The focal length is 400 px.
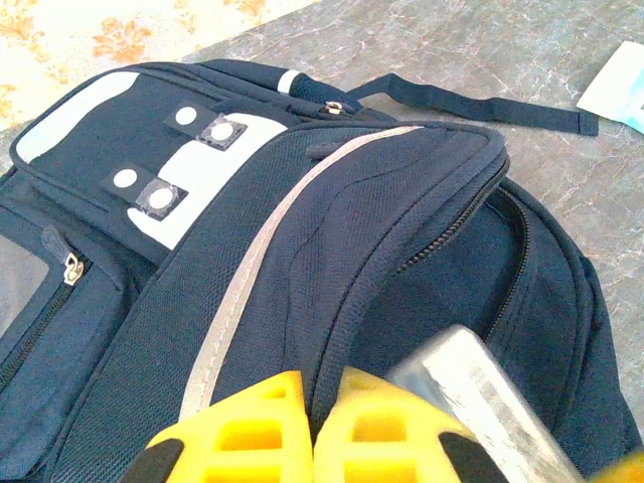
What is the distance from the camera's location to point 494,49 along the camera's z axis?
0.399 m

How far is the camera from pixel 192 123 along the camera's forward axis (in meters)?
0.257

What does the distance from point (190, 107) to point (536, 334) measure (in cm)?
24.6

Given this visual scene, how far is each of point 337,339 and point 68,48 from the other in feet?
1.461

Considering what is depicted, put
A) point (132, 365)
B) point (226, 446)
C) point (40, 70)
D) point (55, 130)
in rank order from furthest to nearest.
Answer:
point (40, 70)
point (55, 130)
point (132, 365)
point (226, 446)

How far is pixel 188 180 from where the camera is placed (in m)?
0.234

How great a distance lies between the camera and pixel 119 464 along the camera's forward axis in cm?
13.8

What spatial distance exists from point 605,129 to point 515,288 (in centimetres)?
26.3

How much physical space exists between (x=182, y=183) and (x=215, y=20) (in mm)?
283

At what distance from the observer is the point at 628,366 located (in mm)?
274

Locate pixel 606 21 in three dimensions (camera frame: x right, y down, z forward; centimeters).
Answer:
(29.5, -22.5, 40.0)

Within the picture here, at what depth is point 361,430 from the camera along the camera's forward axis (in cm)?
7.0

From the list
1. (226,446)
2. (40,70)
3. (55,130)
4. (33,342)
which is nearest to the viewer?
(226,446)

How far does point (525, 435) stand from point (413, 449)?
3.94 inches

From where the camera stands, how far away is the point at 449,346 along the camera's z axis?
5.87 inches

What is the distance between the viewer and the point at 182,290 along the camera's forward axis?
16.8 cm

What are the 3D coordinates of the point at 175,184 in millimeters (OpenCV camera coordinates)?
(-84, -34, 235)

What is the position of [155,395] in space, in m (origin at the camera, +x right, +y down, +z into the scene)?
(-0.060, 0.057, 0.147)

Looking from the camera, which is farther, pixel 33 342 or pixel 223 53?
pixel 223 53

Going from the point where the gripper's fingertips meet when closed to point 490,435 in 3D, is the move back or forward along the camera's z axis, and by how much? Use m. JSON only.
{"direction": "forward", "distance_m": 0.039}

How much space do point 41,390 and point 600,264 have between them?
0.374m

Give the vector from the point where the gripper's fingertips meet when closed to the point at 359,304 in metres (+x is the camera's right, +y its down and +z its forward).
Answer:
(0.008, -0.022, -0.012)

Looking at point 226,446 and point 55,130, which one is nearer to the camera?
point 226,446

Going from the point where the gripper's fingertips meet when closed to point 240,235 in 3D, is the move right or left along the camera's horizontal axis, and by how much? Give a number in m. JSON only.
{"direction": "left", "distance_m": 0.033}

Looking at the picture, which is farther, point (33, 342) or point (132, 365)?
point (33, 342)

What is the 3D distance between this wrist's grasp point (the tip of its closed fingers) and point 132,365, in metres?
0.098

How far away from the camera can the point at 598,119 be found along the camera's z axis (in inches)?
13.91
